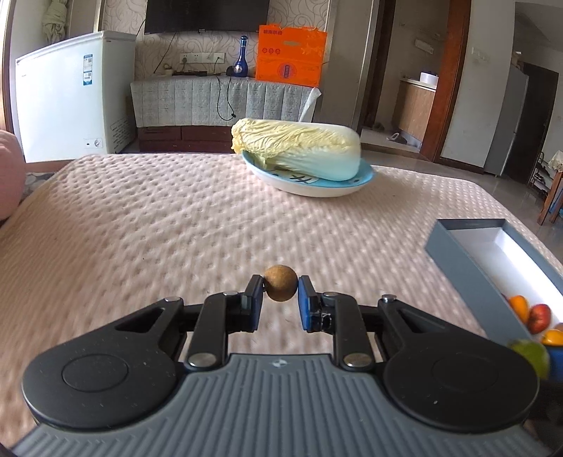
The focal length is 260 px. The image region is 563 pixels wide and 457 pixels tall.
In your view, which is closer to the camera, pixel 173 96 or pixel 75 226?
pixel 75 226

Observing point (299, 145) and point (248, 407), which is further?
point (299, 145)

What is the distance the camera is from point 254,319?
0.352 ft

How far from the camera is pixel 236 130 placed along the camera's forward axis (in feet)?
1.222

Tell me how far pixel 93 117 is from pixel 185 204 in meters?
1.500

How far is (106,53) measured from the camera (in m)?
1.037

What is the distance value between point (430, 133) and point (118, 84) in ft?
9.302

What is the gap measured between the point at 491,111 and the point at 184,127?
10.124ft

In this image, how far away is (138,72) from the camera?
1597 millimetres

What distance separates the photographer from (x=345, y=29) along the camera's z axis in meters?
1.589

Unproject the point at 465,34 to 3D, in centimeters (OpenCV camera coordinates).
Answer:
(177.4, -178.6, 154.9)

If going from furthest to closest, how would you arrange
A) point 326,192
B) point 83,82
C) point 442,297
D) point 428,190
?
point 83,82 → point 428,190 → point 326,192 → point 442,297

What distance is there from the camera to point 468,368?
46mm

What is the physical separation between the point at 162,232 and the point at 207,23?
6.243 feet

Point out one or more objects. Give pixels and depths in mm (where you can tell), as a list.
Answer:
- white freezer (70, 95): 1079 mm
- pink quilted table cover (158, 225): 262 mm
- box (461, 260): 220 mm
- blue-rimmed plate (317, 186): 321 mm
- small round brown fruit (280, 287): 141 mm
- green fruit (531, 353)

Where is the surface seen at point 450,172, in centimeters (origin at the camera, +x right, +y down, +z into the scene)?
(173.4, -49.6, 224.8)

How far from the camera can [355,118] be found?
6.630 feet

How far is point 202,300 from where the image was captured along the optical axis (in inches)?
7.59
